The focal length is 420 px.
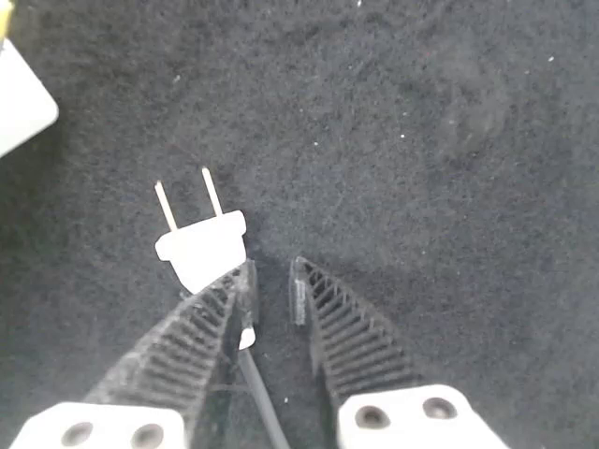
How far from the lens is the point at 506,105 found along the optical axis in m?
0.124

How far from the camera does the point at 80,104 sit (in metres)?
0.114

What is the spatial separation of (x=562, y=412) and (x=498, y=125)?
97 mm

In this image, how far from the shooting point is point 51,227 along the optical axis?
0.391 ft

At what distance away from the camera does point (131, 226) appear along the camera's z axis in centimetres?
12.1

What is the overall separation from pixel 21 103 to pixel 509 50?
13.2 cm

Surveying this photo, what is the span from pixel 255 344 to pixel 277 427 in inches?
1.10

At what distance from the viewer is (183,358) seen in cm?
8.8

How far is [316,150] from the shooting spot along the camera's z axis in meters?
0.121

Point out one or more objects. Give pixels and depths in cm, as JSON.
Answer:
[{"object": "white two-prong plug", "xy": [200, 248], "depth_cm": 12.1}]

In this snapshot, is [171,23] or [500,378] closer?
[171,23]

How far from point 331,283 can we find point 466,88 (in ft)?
0.223

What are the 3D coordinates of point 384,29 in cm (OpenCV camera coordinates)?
(2.5, -5.2, 11.8)

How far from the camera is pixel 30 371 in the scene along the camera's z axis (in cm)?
12.5

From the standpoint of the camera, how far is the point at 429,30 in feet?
0.389

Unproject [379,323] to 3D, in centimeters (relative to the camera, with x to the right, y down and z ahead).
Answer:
(1.9, 2.4, 9.7)
